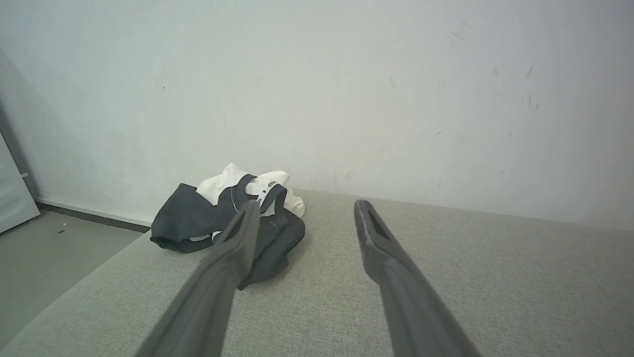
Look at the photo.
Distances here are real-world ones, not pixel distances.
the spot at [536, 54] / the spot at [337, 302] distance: 58.3 centimetres.
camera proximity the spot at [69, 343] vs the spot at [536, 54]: The spot at [69, 343].
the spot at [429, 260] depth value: 31.7 centimetres.
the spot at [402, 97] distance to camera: 55.2 centimetres.
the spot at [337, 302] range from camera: 26.4 centimetres.
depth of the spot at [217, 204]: 33.0 centimetres.
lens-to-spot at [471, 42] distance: 47.4 centimetres.
